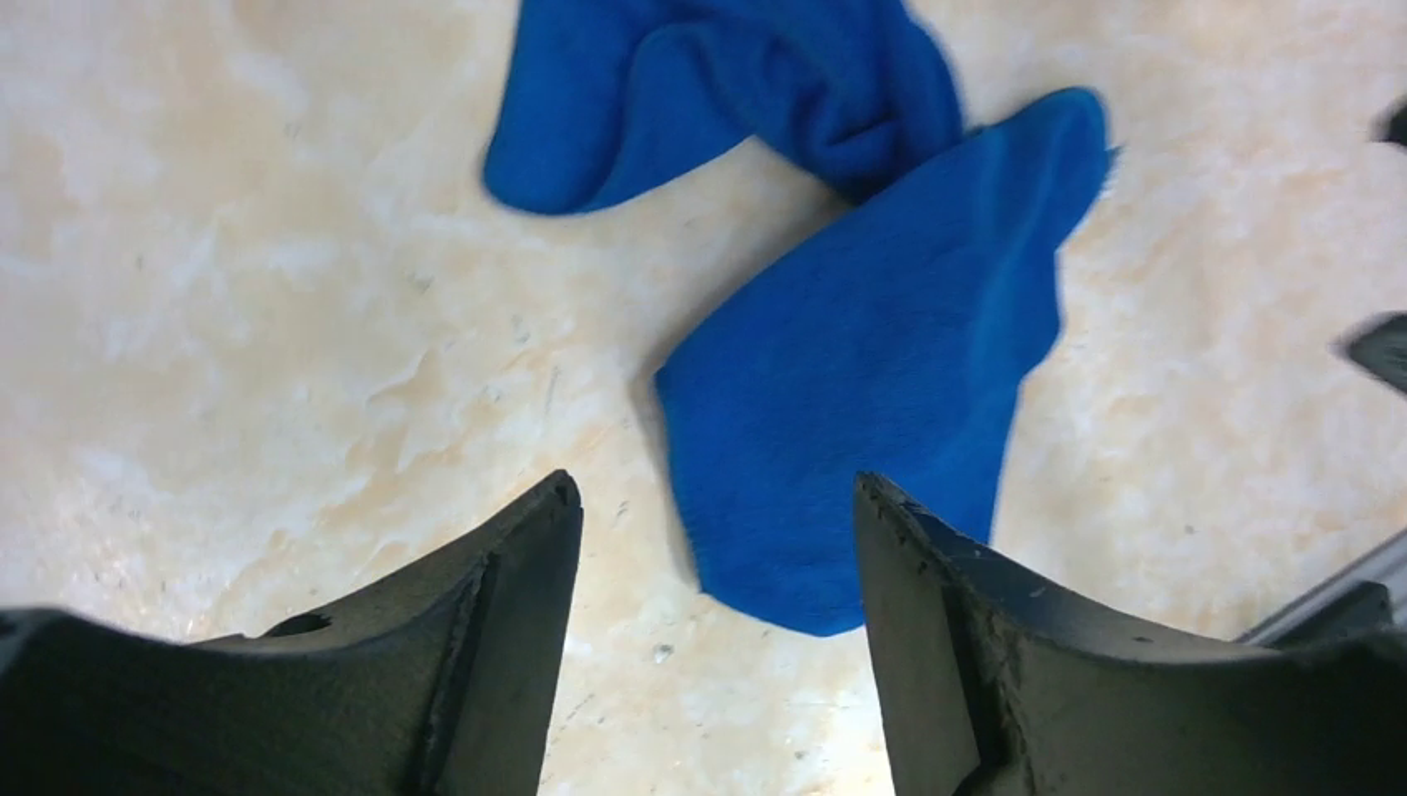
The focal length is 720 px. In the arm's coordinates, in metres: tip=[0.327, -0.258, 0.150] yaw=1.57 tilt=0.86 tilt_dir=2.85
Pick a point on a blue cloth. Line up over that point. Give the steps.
Blue cloth: pixel (851, 368)
Spot straight below the gripper: (599, 428)
Error right in the image ≈ 0.092 m
Error up in the image ≈ 0.024 m
Image right, in the arm's axes = (cos(yaw), sin(yaw)) = (cos(1.57), sin(1.57)) = (0.001, 1.000)
Image up, in the arm's axes = (-sin(yaw), cos(yaw)) = (-1.000, 0.001)
Move = error right × image right + error up × image up = 0.092 × (0.001, 1.000) + 0.024 × (-1.000, 0.001) = (-0.024, 0.092) m
New position = tip + move = (0.327, -0.258) + (-0.024, 0.092) = (0.303, -0.166) m
Distance to move = √((-0.024)² + 0.092²) = 0.095 m
Already lined up (within 0.02 m)? 0.095 ≥ 0.02, so no
